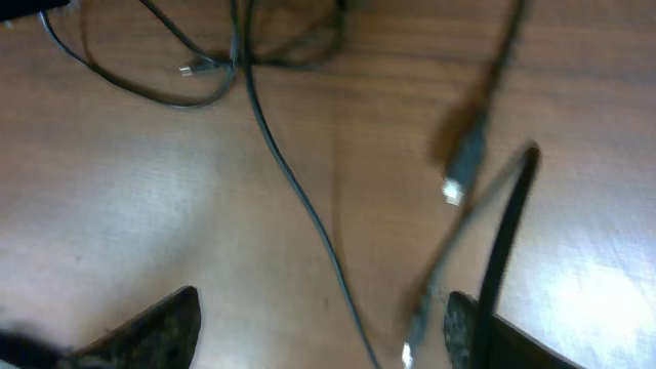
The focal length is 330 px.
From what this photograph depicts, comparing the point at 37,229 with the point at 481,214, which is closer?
the point at 481,214

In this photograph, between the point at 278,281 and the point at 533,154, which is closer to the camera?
the point at 533,154

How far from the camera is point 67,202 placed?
11.00 inches

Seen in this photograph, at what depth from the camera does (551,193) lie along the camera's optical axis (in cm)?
15.6

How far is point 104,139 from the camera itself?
240mm

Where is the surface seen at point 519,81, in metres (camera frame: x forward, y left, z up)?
(0.145, -0.085, 0.045)

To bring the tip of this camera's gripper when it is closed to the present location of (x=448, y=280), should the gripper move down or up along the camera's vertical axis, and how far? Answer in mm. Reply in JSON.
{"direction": "down", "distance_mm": 21}

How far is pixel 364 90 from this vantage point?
0.551 feet

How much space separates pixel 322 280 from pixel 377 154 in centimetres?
9.5

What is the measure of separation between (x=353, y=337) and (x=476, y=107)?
16.8 centimetres

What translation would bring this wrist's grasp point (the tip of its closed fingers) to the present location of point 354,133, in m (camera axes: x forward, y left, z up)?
(0.083, -0.016, 0.061)

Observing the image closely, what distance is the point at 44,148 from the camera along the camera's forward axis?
265 millimetres

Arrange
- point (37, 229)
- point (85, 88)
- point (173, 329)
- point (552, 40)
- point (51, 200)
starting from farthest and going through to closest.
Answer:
point (37, 229)
point (51, 200)
point (85, 88)
point (552, 40)
point (173, 329)

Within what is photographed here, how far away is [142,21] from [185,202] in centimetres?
11.7

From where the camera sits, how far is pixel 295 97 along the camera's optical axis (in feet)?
0.595

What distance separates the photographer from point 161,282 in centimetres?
27.5

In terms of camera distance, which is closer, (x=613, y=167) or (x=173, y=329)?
(x=173, y=329)

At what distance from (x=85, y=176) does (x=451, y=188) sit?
0.270m

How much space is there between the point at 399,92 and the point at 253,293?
17.4 centimetres

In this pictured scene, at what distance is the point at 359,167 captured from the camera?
0.601ft

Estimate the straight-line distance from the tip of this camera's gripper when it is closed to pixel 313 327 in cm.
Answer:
15.8

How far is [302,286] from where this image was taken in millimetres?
226

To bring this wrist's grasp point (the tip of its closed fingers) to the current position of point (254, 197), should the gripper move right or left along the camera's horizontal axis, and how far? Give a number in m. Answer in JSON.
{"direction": "left", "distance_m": 0.045}

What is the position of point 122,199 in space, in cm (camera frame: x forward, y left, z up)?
(25.5, 15.7, -1.2)

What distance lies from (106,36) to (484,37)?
0.219 m

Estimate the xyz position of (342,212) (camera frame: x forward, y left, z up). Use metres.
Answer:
(0.196, -0.011, -0.017)

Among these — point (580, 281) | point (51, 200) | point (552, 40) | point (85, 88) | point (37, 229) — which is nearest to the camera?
point (552, 40)
